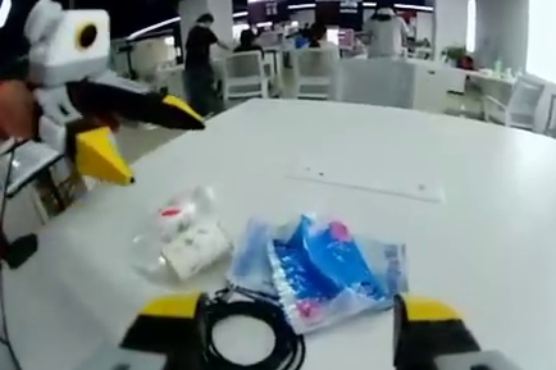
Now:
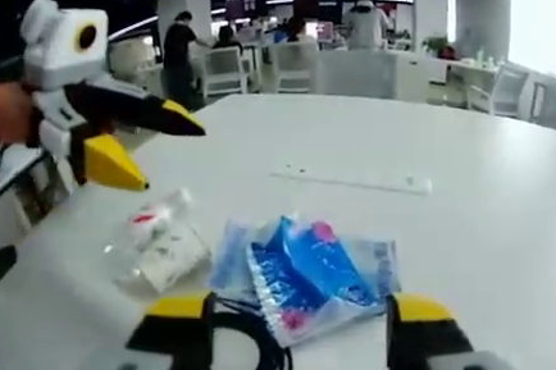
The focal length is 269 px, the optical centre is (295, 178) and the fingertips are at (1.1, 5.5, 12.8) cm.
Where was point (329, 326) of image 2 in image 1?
[342, 316]
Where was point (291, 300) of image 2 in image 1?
[307, 292]
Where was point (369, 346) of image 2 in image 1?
[377, 337]
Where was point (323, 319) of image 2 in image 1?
[336, 309]
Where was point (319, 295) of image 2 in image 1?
[334, 287]
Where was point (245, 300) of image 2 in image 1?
[264, 290]
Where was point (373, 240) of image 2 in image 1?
[384, 241]
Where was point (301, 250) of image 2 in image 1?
[319, 247]
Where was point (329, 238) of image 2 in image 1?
[345, 238]
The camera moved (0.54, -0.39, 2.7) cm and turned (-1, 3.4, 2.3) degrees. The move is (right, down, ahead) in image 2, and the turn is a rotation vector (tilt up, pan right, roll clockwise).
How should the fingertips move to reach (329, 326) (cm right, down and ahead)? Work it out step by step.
Match in image 1: (342, 316)
Lens distortion: too large to triangulate
Depth ~ 21.8 cm
Right of the camera ~ 3.1 cm
Down from the camera ~ 13.5 cm
Offset = (right, down, depth) - fingertips = (3.1, 13.5, 21.8) - (1.1, 5.5, 12.8) = (2.0, 8.0, 9.0) cm
Would closing now pinch that exact spot? no
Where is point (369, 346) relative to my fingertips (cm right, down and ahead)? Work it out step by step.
Match in image 1: (377, 337)
Lens distortion: too large to triangulate
Depth ~ 21.3 cm
Right of the camera ~ 7.0 cm
Down from the camera ~ 16.0 cm
Offset = (right, down, depth) - fingertips = (7.0, 16.0, 21.3) - (1.1, 5.5, 12.8) = (5.9, 10.5, 8.5) cm
Would closing now pinch that exact spot? no
